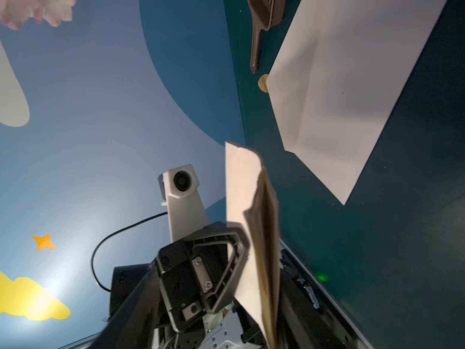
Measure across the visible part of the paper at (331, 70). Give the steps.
Actual span ≈ 13.9 cm
Edges: (281, 46), (395, 102)
Span in the image = √((395 - 281)² + (102 - 46)²) = 127 px
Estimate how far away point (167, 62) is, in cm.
52.8
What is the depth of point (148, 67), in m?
0.524
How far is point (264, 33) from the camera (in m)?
0.340
